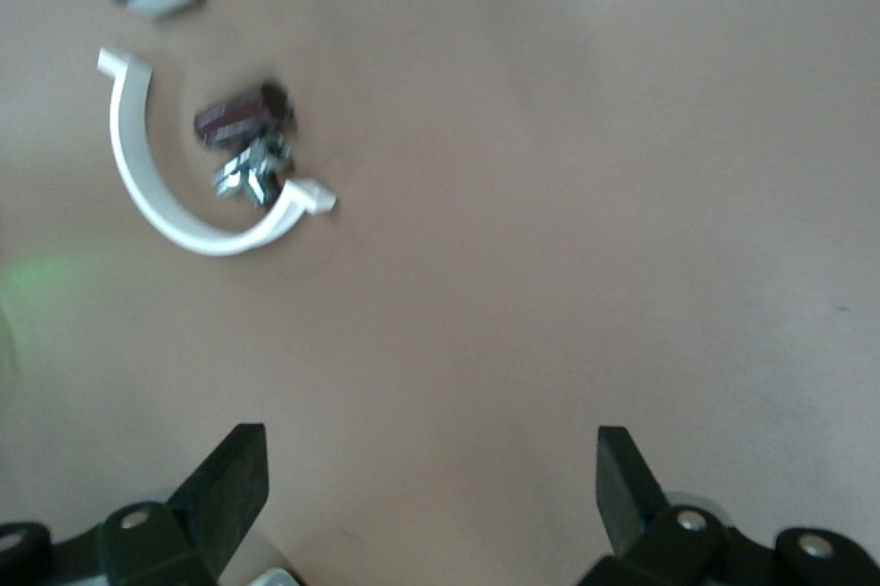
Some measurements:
(1) Does reaching the curved white handle seen at (x=304, y=196) mean moving the hand left or right?
A. left B. right
Solution: A
(2) Ignoring left-right and up-down, how far ahead of the fingers along the approach axis is the curved white handle seen at (x=304, y=196)?
A. 199 millimeters B. 364 millimeters
Solution: A
